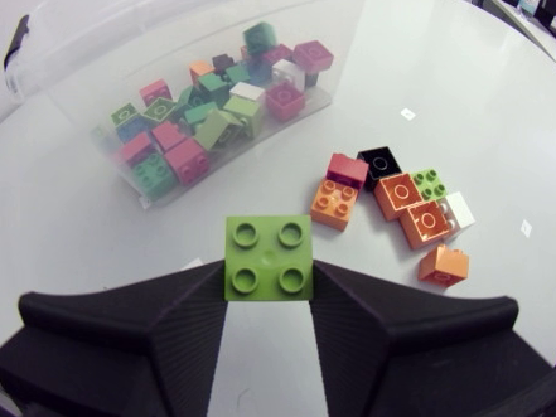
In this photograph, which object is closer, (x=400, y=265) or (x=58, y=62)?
(x=58, y=62)

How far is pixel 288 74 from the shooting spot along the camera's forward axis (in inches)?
8.45

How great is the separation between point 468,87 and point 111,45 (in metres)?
0.446

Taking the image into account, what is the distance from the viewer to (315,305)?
3.68 inches

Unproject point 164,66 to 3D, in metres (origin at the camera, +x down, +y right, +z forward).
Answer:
(-0.077, -0.062, 0.133)

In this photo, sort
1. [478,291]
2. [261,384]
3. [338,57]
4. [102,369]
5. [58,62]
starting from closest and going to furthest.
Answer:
[102,369] < [58,62] < [261,384] < [478,291] < [338,57]

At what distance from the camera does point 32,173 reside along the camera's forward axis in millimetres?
267

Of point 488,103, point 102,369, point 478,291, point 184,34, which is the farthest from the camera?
point 488,103

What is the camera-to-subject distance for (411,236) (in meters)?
0.217

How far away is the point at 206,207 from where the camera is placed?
0.244 metres

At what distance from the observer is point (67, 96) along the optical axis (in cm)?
10.2

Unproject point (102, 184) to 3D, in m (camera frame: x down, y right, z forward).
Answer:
(-0.023, -0.182, 0.256)

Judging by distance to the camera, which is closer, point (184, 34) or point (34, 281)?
point (184, 34)

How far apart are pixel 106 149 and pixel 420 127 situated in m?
0.308

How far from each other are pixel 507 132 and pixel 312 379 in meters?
0.386

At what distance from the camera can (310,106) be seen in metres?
0.280

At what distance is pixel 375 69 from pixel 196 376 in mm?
388

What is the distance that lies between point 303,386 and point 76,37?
0.244 m

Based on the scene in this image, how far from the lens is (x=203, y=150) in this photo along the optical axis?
22.2 cm

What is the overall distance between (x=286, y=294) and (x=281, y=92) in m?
0.184

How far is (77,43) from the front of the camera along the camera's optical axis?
0.083 m

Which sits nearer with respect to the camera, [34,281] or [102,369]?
[102,369]

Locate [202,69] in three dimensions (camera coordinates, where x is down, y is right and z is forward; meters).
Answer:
(-0.084, -0.046, 0.155)
